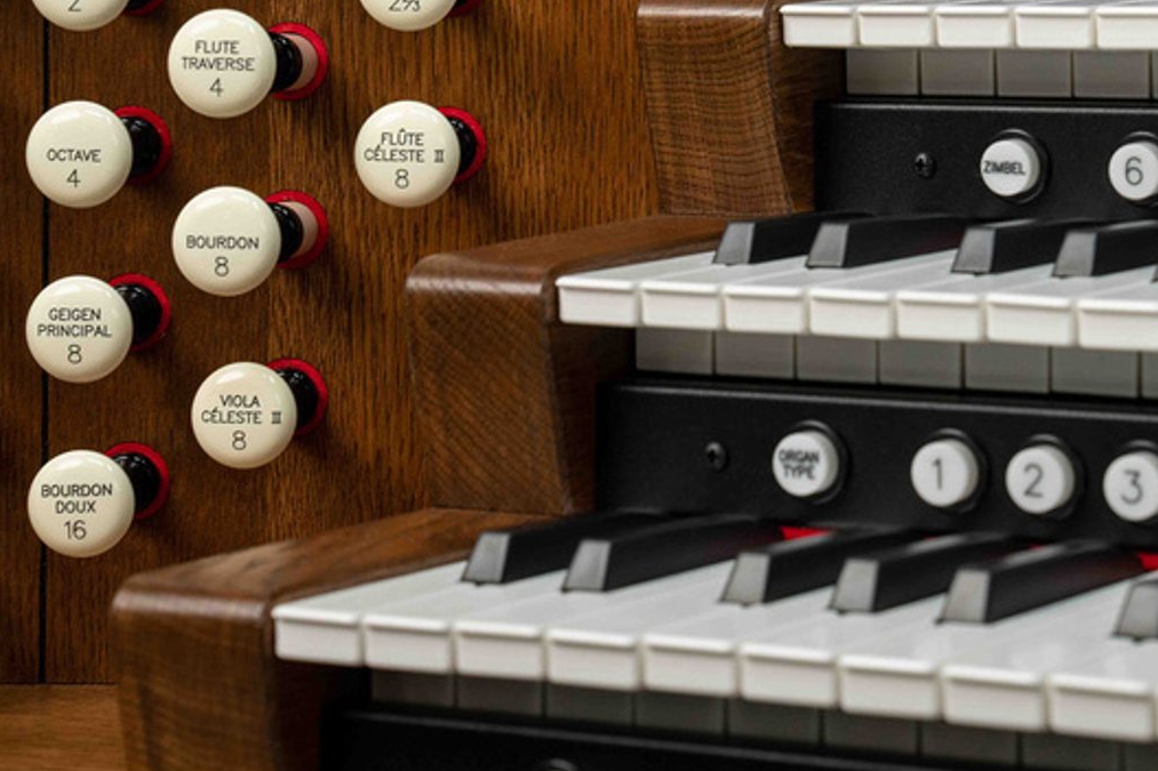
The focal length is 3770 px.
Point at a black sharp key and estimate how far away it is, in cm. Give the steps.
Location: (663, 549)
Endpoints: (565, 578), (780, 528)
Size in pixels = sqrt((780 - 565)^2 + (578 - 528)^2) = 221 px
True size: about 6.0 cm
Depth = focal length * true size / size in pixels = 3770 * 6.0 / 221 = 102.4 cm
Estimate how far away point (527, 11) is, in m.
1.191
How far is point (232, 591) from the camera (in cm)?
101.5
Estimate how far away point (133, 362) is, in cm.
120.5
